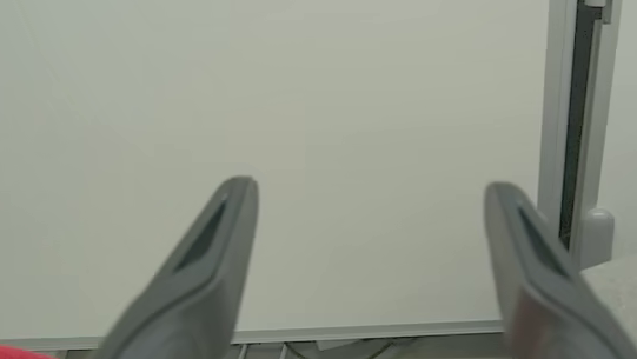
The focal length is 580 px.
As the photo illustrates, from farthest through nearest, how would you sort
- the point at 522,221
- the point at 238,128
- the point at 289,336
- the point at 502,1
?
1. the point at 289,336
2. the point at 238,128
3. the point at 502,1
4. the point at 522,221

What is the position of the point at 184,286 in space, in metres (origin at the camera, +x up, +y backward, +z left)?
(-0.015, -0.084, 0.019)

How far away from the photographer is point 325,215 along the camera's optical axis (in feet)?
2.380

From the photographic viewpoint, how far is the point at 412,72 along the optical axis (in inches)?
25.13

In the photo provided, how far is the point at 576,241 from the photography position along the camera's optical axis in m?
0.706

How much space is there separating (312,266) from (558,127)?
1.156ft

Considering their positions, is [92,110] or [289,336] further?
[289,336]

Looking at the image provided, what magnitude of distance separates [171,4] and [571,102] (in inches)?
18.24

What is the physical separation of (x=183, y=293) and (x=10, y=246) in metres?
0.806

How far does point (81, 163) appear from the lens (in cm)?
72.7

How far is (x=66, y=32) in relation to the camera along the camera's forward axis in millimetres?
661

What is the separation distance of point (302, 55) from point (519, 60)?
242 millimetres

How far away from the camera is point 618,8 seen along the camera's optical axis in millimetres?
586

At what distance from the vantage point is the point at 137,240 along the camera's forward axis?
767mm

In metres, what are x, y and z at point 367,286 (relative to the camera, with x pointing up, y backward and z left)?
(-0.142, -0.762, -0.065)

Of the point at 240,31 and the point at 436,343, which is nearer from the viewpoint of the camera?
the point at 240,31

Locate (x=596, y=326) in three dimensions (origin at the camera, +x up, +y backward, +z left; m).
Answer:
(-0.019, -0.071, -0.035)

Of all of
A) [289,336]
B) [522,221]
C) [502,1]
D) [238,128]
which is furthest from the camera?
[289,336]

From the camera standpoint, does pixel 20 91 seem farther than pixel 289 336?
No

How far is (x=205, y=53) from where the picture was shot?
65.4 centimetres

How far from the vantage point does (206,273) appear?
0.085 m

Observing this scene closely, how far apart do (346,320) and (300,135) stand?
27.1 centimetres

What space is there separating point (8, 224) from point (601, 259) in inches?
29.82
